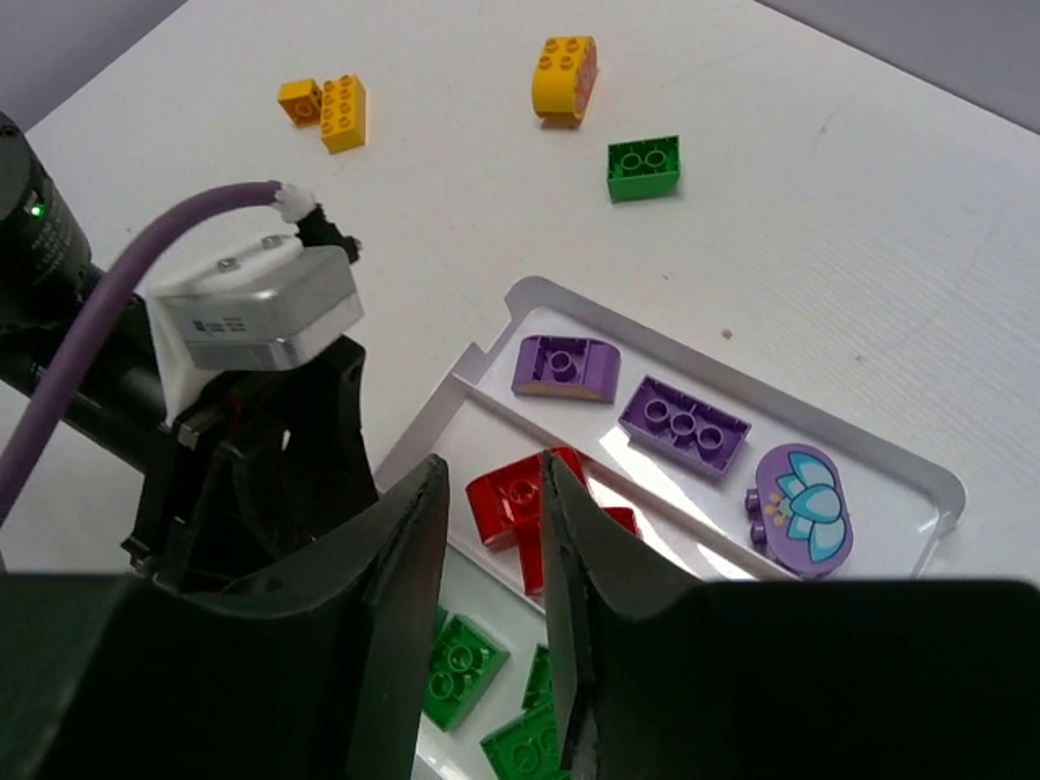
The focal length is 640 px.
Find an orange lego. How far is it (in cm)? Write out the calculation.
Pixel: (564, 72)
Edges: (561, 116), (568, 38)
Span in the image = sqrt((568 - 561)^2 + (116 - 38)^2) = 78 px
True span ≈ 5.4 cm
Depth = focal length * true span / span in the image = 640 * 5.4 / 78 = 44.3 cm
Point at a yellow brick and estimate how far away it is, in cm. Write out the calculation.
Pixel: (345, 93)
Edges: (343, 77), (343, 150)
Span in the image = 150 - 77 = 73 px
True span ≈ 6.4 cm
Depth = focal length * true span / span in the image = 640 * 6.4 / 73 = 56.1 cm
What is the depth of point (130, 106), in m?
0.650
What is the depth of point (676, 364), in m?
0.373
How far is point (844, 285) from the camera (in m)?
0.374
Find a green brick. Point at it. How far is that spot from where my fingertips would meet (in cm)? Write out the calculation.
Where the fingertips would meet: pixel (493, 470), depth ≈ 14.9 cm
Green brick: pixel (467, 658), depth ≈ 32.9 cm
Ahead = object depth - fingertip depth = 32.9 - 14.9 = 18.0 cm
Right of the fingertips ≈ -2.1 cm
Down from the fingertips ≈ 11.8 cm
Distance = sqrt(ahead^2 + right^2 + down^2) = sqrt(18.0^2 + (-2.1)^2 + 11.8^2) = 21.6 cm
